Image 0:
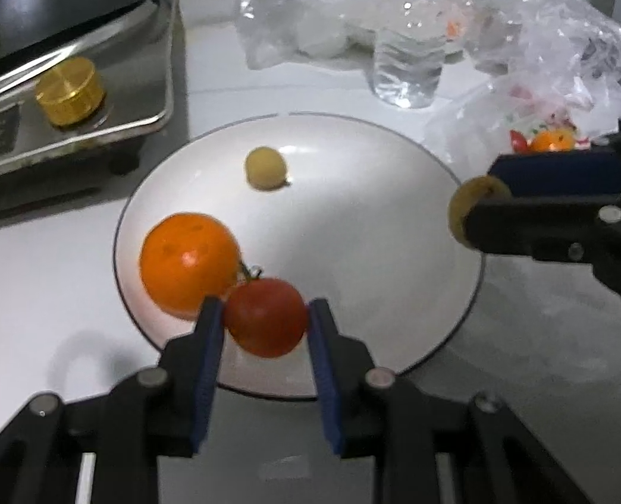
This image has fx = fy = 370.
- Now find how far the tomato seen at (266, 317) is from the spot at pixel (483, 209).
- ~2.9 inches
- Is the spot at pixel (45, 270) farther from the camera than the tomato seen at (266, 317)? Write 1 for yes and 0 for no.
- 1
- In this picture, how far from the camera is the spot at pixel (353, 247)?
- ~7.4 inches
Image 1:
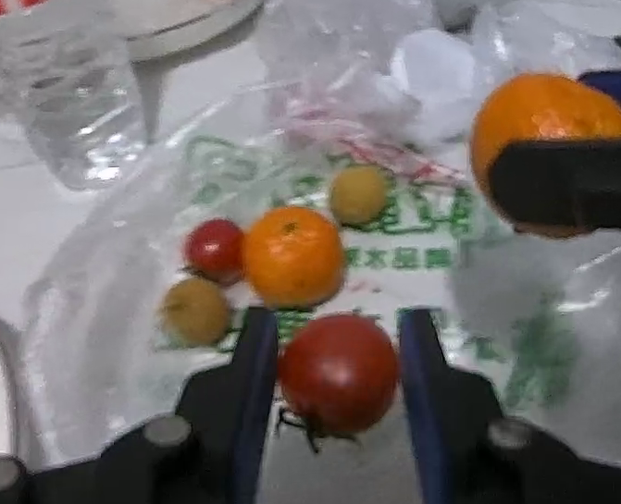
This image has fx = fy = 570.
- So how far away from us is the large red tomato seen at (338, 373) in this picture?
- ~4.6 inches
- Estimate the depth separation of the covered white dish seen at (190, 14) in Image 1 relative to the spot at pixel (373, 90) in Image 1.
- ~3.8 inches
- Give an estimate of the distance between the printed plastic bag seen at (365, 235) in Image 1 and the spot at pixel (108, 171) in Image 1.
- ~5.6 inches
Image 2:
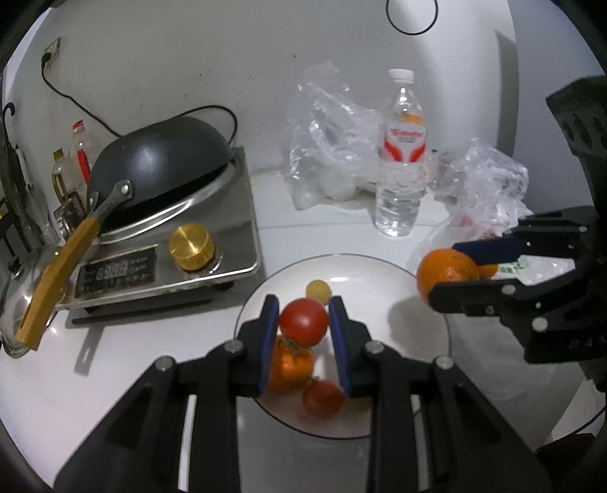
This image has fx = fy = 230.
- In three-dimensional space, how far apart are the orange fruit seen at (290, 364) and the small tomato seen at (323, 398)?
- ~1.3 inches
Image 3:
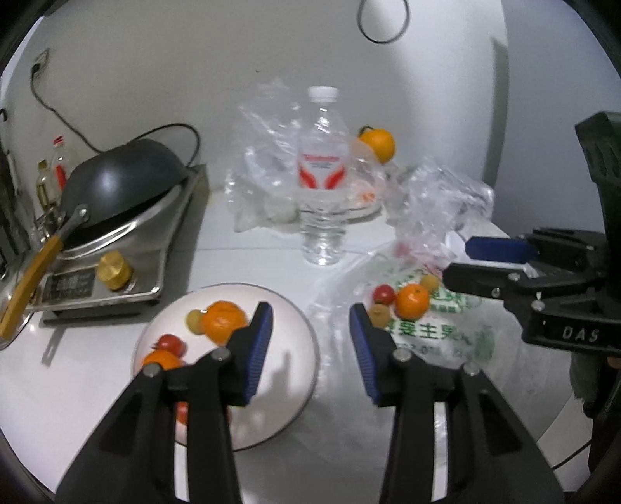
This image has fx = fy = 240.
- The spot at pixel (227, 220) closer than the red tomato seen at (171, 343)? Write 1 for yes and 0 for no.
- 0
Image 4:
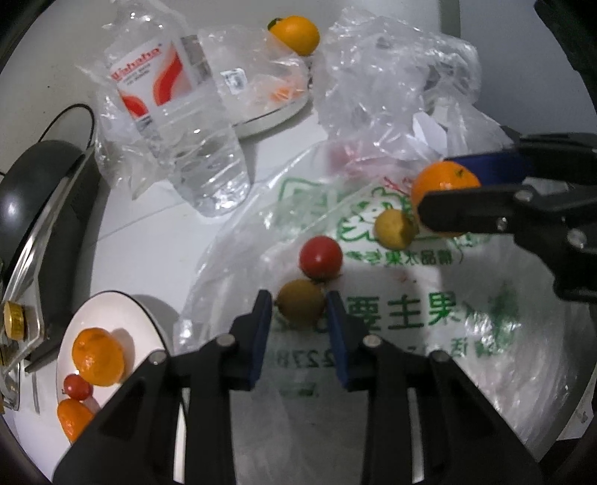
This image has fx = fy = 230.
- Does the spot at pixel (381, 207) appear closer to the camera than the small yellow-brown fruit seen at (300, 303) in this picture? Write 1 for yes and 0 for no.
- 0
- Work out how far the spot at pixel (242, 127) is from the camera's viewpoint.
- ~8.8 inches
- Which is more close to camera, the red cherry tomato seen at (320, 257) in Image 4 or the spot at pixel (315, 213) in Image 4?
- the red cherry tomato seen at (320, 257) in Image 4
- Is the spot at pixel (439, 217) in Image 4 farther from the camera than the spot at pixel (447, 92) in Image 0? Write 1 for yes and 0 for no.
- 0
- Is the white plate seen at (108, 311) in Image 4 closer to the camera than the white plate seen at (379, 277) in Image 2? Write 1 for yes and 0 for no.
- 1
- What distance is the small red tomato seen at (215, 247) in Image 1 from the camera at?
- ~8.9 inches
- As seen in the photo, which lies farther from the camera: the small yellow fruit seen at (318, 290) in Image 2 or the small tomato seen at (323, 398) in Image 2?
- the small yellow fruit
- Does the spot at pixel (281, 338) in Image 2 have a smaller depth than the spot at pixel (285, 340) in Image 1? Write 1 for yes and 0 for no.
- 1
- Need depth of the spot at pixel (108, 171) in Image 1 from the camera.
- ~11.4 inches
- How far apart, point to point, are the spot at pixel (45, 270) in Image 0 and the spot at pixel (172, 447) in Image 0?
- ~6.9 inches
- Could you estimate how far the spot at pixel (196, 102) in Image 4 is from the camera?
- ~4.7 inches
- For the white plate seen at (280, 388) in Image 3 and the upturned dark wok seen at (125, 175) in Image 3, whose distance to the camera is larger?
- the upturned dark wok
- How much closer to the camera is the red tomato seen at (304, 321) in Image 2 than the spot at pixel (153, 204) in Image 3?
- 7.7 inches
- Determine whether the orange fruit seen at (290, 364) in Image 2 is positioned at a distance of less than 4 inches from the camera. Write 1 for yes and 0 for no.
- 0
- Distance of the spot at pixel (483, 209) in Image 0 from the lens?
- ~4.0 inches
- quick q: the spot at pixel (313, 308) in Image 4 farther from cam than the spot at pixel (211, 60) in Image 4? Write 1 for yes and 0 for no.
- 0
